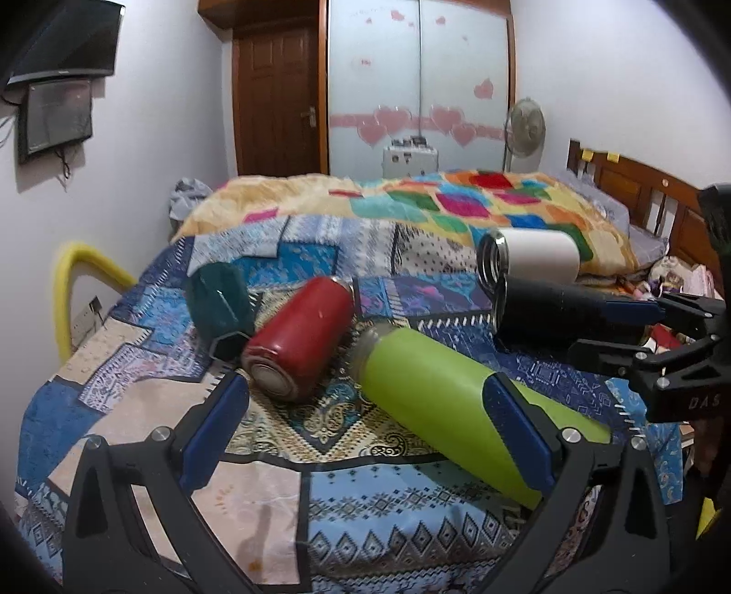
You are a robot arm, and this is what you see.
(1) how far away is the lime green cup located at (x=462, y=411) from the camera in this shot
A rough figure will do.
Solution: That's 0.14 m.
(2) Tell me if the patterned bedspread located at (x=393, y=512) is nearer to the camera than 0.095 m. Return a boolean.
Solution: False
